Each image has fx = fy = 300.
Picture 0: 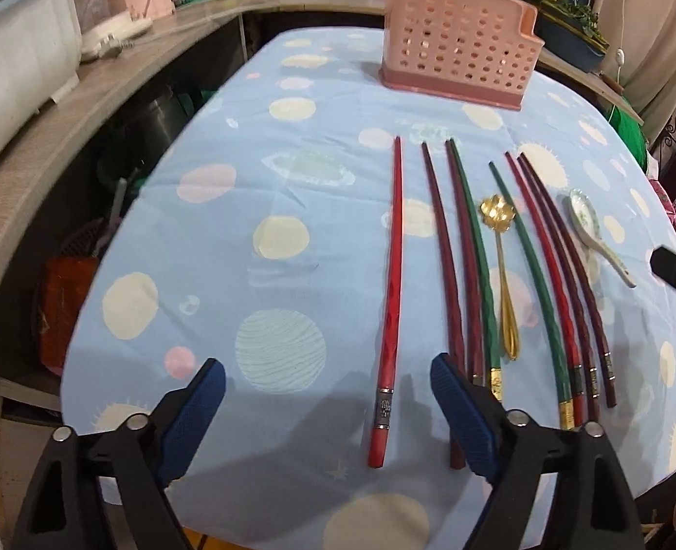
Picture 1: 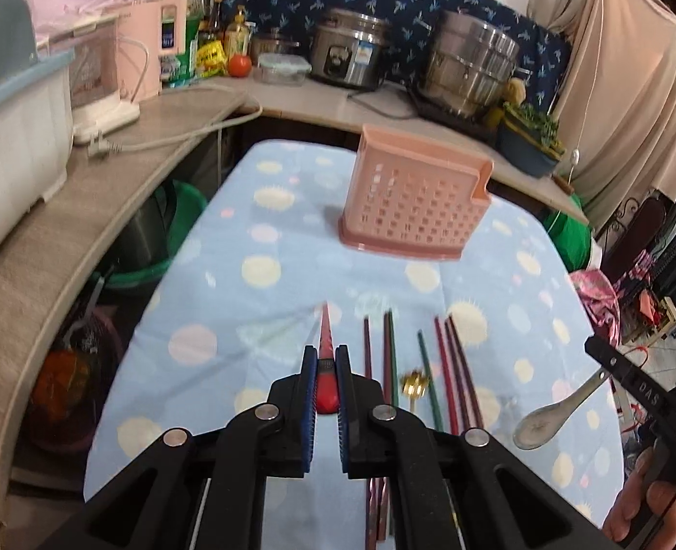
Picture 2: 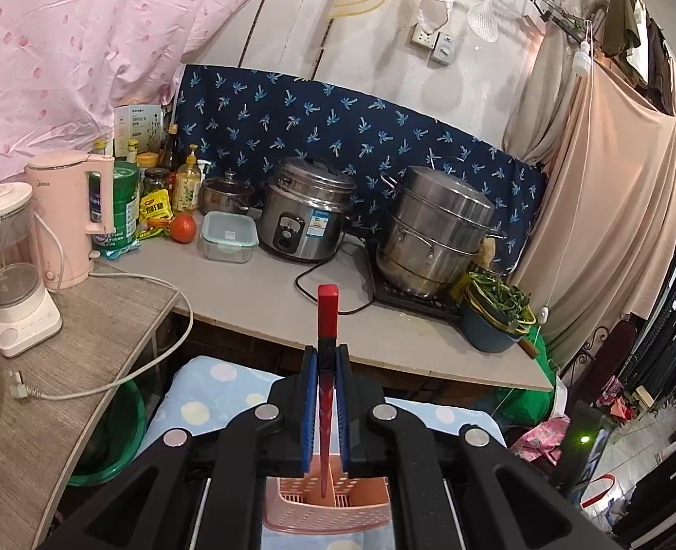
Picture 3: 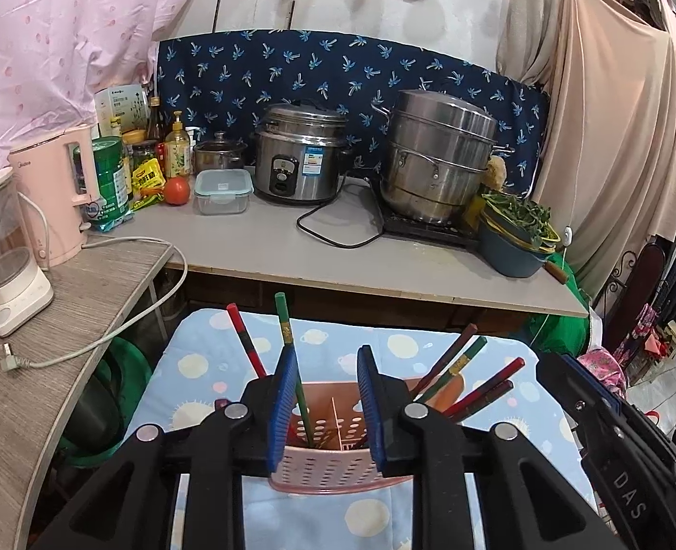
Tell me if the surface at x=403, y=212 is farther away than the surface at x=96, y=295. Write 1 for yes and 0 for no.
1
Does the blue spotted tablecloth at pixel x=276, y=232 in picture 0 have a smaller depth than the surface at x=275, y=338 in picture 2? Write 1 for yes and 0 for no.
1
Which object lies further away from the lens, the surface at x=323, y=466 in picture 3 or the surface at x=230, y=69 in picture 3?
the surface at x=230, y=69 in picture 3
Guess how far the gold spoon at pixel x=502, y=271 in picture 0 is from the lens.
17.9 centimeters
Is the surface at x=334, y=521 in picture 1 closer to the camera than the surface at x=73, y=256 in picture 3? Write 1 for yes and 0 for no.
1
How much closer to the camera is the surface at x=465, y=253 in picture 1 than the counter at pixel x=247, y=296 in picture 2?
21.2 centimeters
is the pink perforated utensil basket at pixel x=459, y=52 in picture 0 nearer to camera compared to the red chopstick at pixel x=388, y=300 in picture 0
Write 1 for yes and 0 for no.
0
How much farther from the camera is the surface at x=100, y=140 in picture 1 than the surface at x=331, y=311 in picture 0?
12.6 centimeters
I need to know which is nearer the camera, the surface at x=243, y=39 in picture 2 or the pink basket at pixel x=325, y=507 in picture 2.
the pink basket at pixel x=325, y=507 in picture 2
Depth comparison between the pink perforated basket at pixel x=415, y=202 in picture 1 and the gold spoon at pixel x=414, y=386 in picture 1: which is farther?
the pink perforated basket
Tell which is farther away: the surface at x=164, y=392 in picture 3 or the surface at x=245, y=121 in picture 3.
the surface at x=245, y=121 in picture 3
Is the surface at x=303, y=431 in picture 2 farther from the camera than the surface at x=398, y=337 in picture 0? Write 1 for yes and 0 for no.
0
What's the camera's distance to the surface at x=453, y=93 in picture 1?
71.7 centimeters
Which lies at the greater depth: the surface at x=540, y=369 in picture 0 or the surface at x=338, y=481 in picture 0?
the surface at x=540, y=369 in picture 0
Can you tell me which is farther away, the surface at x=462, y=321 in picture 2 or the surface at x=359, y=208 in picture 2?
the surface at x=359, y=208 in picture 2
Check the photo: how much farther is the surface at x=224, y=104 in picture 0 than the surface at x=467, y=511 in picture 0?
15.8 centimeters
